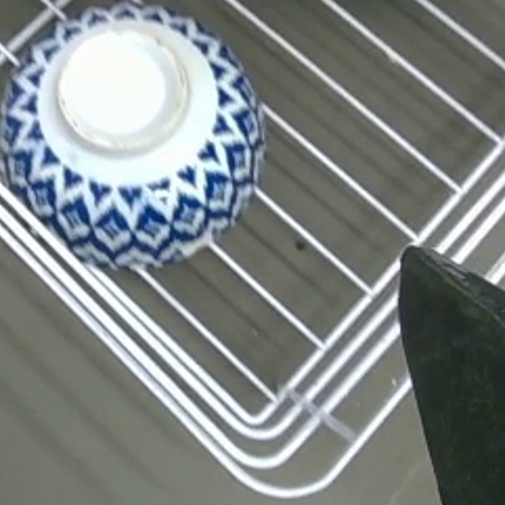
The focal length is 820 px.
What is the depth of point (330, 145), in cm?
37.9
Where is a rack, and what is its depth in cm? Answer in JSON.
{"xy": [445, 101], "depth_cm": 38.1}
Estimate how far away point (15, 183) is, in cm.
32.8
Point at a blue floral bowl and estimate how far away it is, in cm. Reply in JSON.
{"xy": [133, 130], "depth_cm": 30.5}
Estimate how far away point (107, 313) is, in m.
0.36
